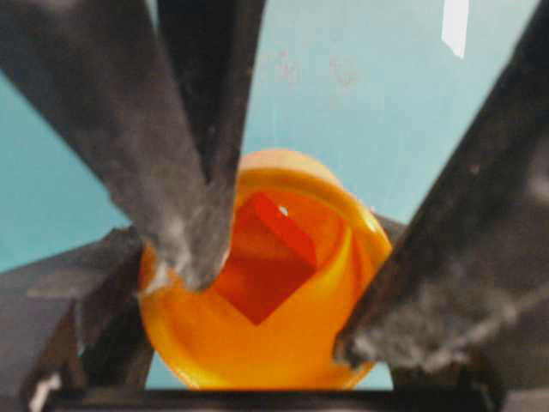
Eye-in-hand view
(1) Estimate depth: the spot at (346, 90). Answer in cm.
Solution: That's 24.4 cm.
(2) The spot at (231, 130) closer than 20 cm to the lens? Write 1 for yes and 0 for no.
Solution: 1
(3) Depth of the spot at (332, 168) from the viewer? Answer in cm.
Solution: The spot at (332, 168) sits about 24.4 cm away.
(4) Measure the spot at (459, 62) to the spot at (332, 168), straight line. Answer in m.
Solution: The distance is about 0.074 m.
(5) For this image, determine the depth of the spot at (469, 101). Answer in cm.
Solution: 24.5 cm, roughly.
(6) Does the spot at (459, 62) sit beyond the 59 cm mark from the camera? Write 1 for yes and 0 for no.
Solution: 0
